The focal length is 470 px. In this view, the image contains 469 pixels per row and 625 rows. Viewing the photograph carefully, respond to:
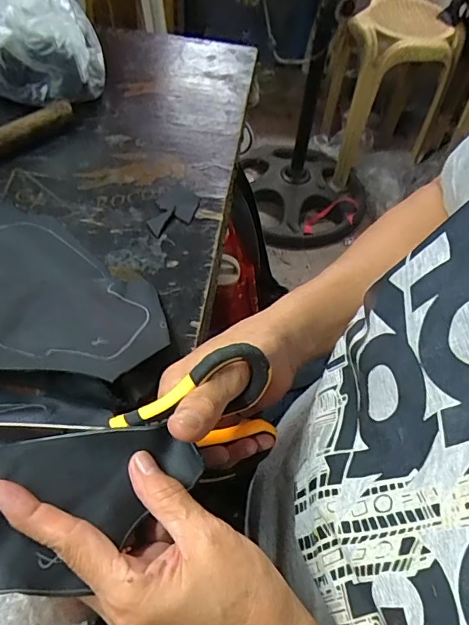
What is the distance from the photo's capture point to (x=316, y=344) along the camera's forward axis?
323 millimetres

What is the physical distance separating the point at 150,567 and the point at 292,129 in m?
1.811

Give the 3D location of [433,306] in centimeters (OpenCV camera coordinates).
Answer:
(8.8, -0.1, 21.4)

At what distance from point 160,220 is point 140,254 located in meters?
0.046

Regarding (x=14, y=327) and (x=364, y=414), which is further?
(x=14, y=327)

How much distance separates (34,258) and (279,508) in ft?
0.953

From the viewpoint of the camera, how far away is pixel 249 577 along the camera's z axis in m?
0.204

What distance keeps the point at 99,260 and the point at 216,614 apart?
1.034 feet

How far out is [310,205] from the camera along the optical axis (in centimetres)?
160.8

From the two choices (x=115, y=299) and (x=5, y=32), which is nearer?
(x=115, y=299)

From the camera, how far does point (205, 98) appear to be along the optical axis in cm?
60.2

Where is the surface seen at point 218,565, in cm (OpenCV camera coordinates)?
(-0.7, 11.8, 20.3)

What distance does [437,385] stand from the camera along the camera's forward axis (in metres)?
0.204

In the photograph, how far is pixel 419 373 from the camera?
0.212 meters

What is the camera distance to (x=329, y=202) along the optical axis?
1.623 m

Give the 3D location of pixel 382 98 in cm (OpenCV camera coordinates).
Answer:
(48.7, -67.9, 172.5)

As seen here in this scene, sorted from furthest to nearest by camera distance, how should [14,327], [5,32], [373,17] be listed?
[373,17] → [5,32] → [14,327]

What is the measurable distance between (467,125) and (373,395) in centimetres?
159.3

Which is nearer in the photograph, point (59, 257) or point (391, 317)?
point (391, 317)

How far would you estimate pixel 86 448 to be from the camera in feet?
0.795

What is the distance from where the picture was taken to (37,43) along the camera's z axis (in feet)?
1.683

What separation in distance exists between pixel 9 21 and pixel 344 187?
1344 millimetres

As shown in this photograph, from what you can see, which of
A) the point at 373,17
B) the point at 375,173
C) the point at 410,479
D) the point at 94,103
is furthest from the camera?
the point at 375,173
